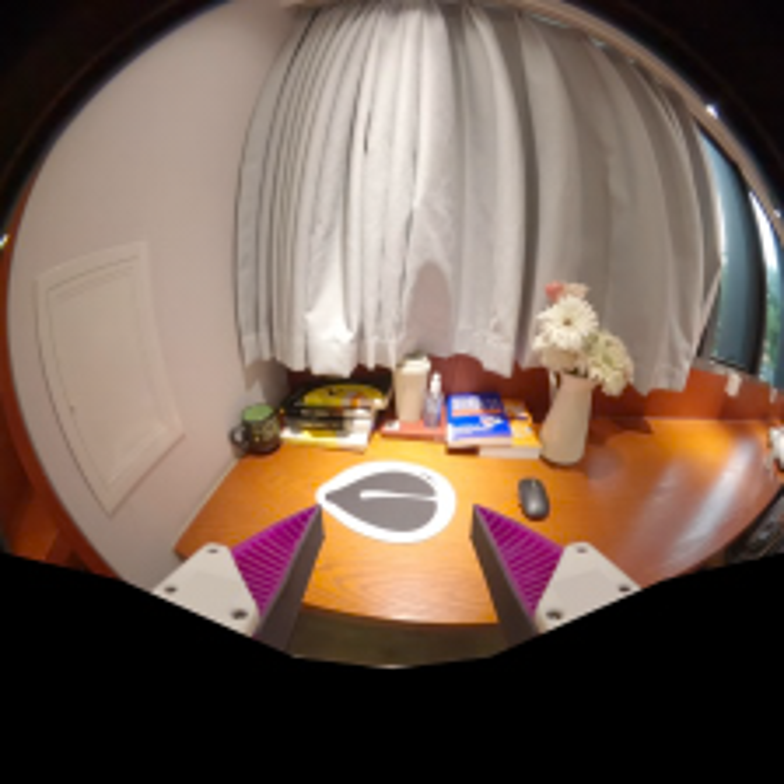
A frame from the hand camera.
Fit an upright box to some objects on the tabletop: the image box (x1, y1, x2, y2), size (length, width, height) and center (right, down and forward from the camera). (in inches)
black computer mouse: [518, 476, 550, 522], [3.4, 2.1, 1.3], [10.6, 8.2, 20.4] in

